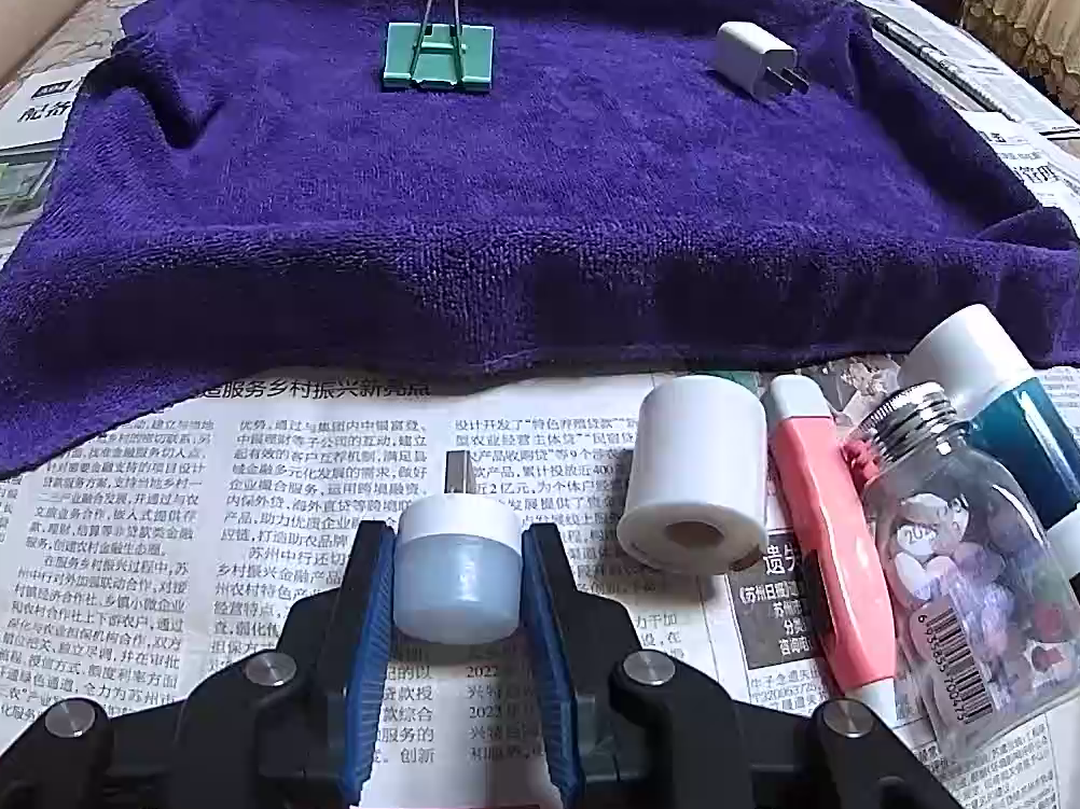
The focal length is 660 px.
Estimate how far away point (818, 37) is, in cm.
27.2
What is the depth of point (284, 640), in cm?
8.2
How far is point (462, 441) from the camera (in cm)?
14.6
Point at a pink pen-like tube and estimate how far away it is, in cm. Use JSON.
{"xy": [833, 544], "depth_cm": 12.0}
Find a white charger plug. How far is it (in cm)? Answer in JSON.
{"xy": [758, 59], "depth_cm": 24.0}
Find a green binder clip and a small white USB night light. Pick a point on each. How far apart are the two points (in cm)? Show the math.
Green binder clip: at (440, 54), depth ~ 23.2 cm
Small white USB night light: at (456, 571), depth ~ 10.4 cm
Offset across the image ~ 15.5 cm
Depth offset = 23.2 - 10.4 = 12.8 cm
Distance = sqrt(offset across the image**2 + depth offset**2) = sqrt(15.5**2 + 12.8**2) = 20.1 cm
